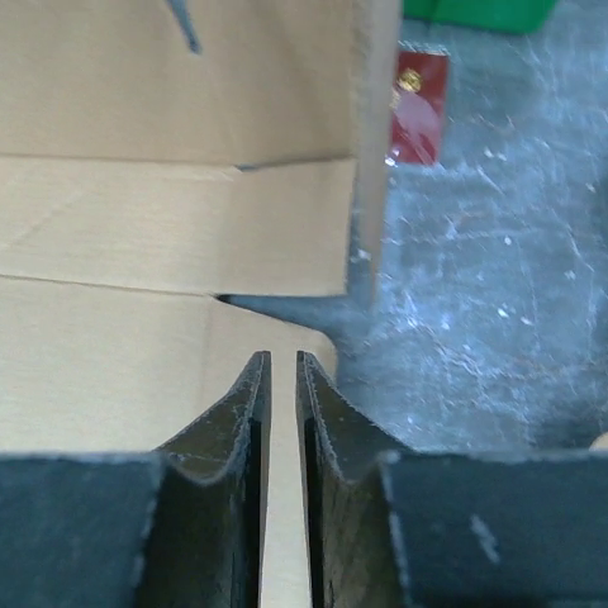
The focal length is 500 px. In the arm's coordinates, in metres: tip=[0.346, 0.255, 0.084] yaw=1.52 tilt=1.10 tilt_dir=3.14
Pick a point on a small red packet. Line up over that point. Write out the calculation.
Small red packet: at (419, 89)
Spot straight below the gripper: (297, 380)
Offset right in the picture ≈ 0.060 m
Offset up in the picture ≈ 0.137 m
Picture right, in the arm's axes = (cos(yaw), sin(yaw)) = (cos(1.52), sin(1.52)) = (0.051, 0.999)
Picture up, in the arm's axes = (-sin(yaw), cos(yaw)) = (-0.999, 0.051)
Move = offset right · picture right + offset up · picture up = 0.060 · (0.051, 0.999) + 0.137 · (-0.999, 0.051) = (-0.134, 0.067) m
New position = tip + move = (0.346, 0.255) + (-0.134, 0.067) = (0.212, 0.322) m
Length of the move = √((-0.134)² + 0.067²) = 0.150 m
Lined up already (within 0.02 m)? 0.150 ≥ 0.02, so no
